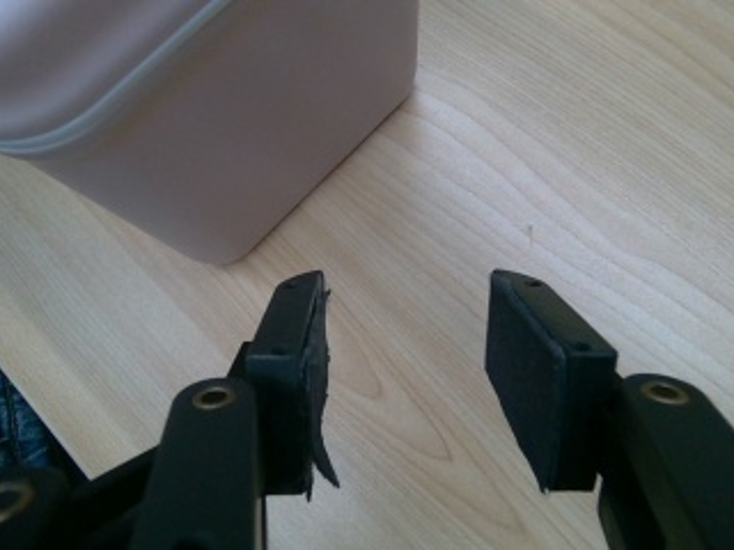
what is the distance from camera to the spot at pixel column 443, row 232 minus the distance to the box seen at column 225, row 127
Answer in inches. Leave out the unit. 3.1
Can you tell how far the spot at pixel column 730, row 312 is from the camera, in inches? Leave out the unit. 8.6
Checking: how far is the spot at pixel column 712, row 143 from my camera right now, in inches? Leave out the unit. 9.3
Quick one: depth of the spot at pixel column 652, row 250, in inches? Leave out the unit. 8.9
